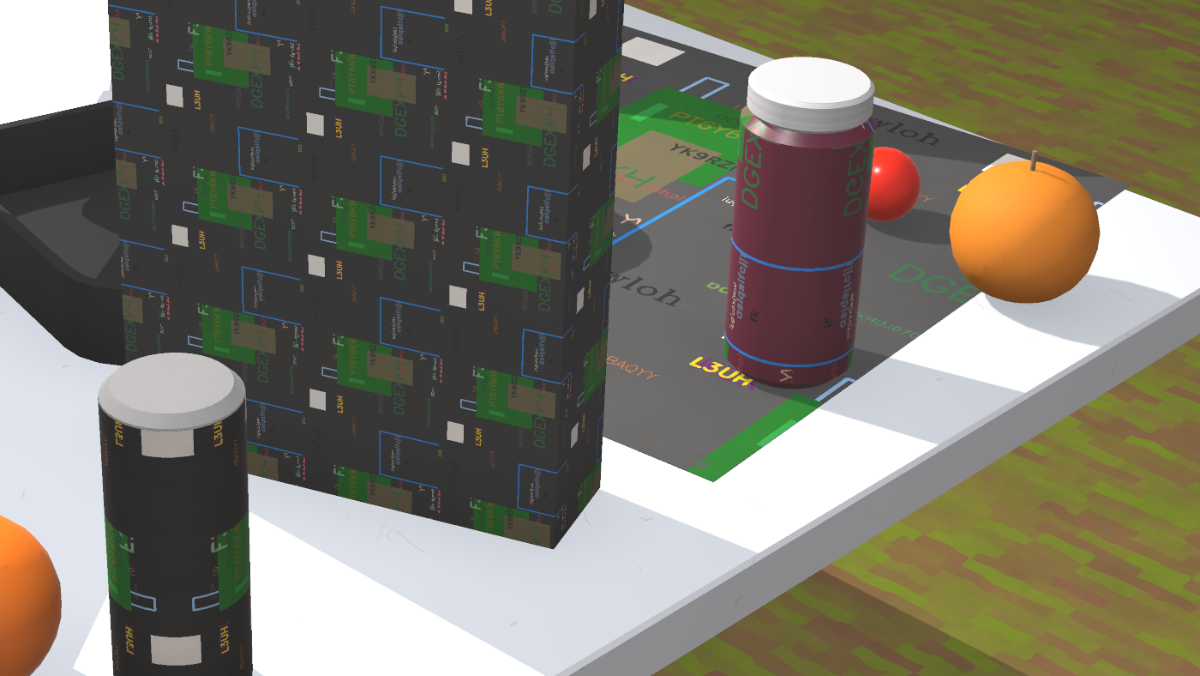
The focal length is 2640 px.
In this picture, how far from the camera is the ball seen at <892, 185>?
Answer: 1.383 m
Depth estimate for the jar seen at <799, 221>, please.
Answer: 1.196 m
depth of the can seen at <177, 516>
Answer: 0.953 m
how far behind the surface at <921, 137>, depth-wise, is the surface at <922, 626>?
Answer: 0.654 m
